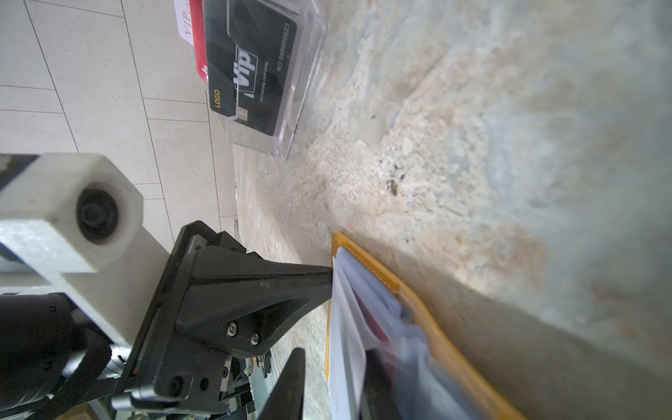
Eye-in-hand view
1. The surface at (550, 168) from the whitish credit card at (345, 349), distance? Measure in centimetres. Answer in JSON.
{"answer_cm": 9.0}
2. Which one is less deep in the scene, the surface at (314, 133) or the whitish credit card at (345, 349)? Answer in JSON.
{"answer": "whitish credit card at (345, 349)"}
3. Is the surface at (152, 350) at a shallower depth than the surface at (62, 251)? Answer in JSON.
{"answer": false}
4. What's the 3D distance the surface at (365, 404) to the surface at (168, 407)? Measure in centimetres. Answer in JSON.
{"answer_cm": 10.4}
5. Estimate how far from the lens the surface at (168, 407) is. Measure in centimetres. Answer in JSON.
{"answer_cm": 11.2}
6. Now determine: the surface at (416, 257) or the surface at (550, 168), which is farther from the camera? Answer in JSON.
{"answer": "surface at (416, 257)"}
7. Could you estimate how far the surface at (365, 404) is from the camera? Measure in centimetres. Answer in JSON.
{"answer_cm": 6.6}
